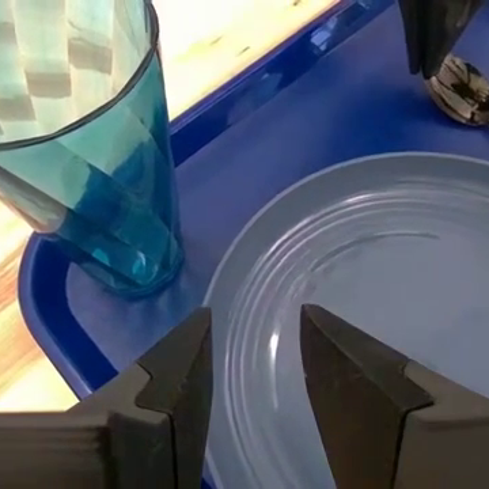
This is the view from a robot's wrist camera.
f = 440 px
Input: Which image direction, right or left, takes a centred tool away from the cup? Return JSON.
Output: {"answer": "right"}
Input: If the gripper swept sideways toward the cup, which of its sides, right or left, would the gripper reach last, as seen from the camera? Return JSON.
Output: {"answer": "left"}
